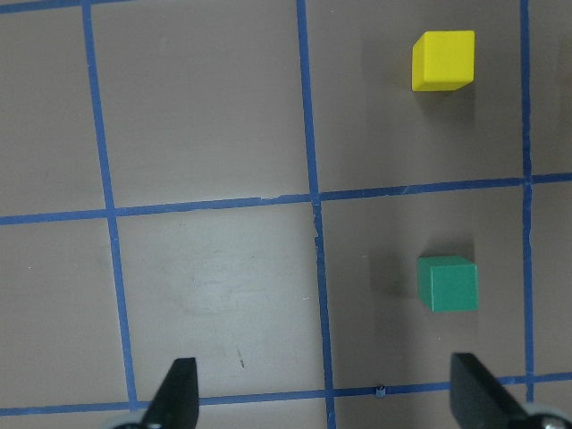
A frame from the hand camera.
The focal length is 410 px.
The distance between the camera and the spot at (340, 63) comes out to 464 millimeters.
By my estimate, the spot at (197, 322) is 499 millimeters from the camera.
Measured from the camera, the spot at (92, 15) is 465 millimeters away.
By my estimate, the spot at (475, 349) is 495 millimeters from the camera.
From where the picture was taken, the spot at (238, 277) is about 493 millimeters away.
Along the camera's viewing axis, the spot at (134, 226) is 489 millimeters out.
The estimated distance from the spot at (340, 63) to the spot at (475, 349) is 373 millimeters.
